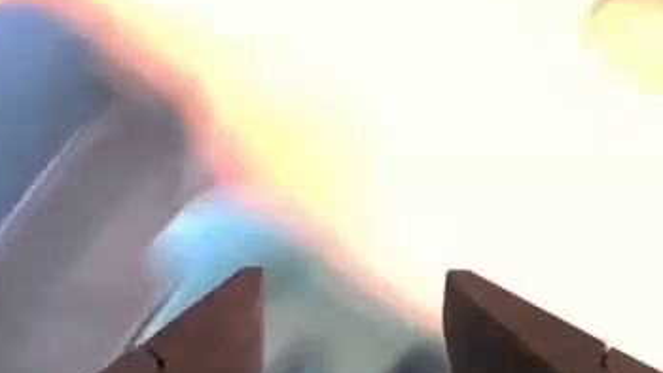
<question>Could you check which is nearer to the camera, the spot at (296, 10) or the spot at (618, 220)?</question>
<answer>The closer one is the spot at (618, 220).</answer>
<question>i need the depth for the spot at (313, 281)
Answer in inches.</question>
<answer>I'd say 14.6 in.</answer>
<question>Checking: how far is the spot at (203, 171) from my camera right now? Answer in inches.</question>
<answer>About 16.1 in from the camera.</answer>
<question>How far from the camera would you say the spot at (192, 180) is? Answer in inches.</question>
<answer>I'd say 16.0 in.</answer>
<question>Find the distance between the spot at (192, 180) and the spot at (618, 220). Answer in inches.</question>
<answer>~10.2 in</answer>
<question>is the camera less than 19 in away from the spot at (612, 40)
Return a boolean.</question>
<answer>true</answer>
